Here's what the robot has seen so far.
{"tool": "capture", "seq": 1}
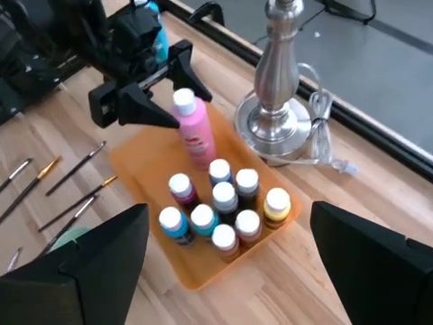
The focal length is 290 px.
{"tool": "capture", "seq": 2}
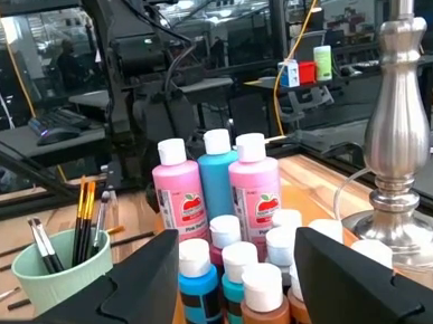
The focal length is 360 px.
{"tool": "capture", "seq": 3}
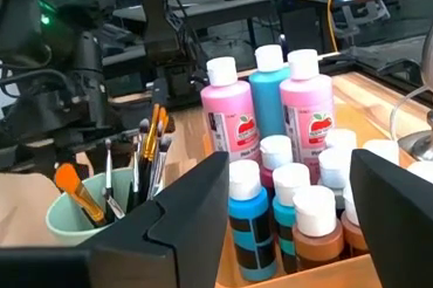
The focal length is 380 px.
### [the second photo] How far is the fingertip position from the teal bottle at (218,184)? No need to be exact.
275 mm.

